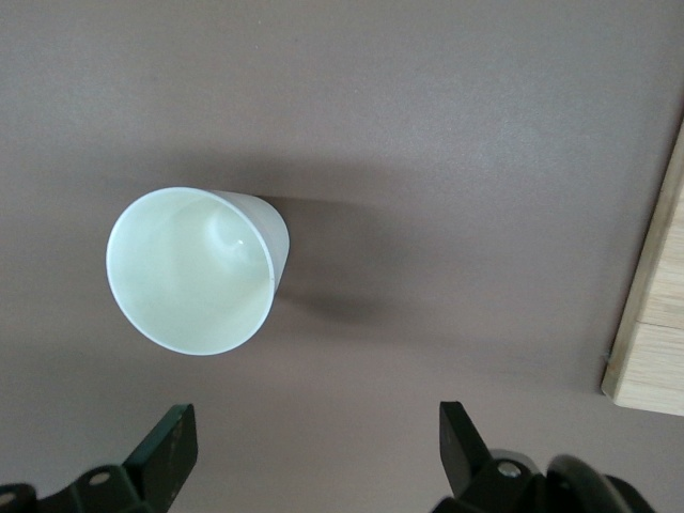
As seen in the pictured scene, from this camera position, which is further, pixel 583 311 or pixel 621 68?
pixel 583 311

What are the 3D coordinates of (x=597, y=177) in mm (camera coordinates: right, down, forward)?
(140, -45, 227)

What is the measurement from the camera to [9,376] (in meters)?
0.291

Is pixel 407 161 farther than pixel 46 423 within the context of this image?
No

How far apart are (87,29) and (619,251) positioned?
0.329 meters

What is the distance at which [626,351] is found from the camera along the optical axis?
0.234 meters

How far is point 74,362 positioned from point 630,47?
38.8 cm

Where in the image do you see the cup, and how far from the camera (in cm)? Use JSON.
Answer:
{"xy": [198, 266], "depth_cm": 23.9}

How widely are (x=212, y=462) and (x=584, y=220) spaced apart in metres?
0.291

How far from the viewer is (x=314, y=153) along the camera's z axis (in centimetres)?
23.8

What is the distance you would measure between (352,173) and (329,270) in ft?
0.197

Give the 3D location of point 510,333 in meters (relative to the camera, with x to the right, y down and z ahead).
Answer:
(0.102, 0.046, 0.253)

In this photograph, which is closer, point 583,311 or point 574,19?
point 574,19

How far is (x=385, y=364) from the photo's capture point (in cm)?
26.5

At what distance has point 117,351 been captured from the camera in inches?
10.99

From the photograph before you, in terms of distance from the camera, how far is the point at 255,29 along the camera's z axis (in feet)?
0.740

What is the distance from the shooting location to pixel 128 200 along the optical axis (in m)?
0.255

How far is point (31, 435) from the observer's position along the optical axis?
0.301 meters
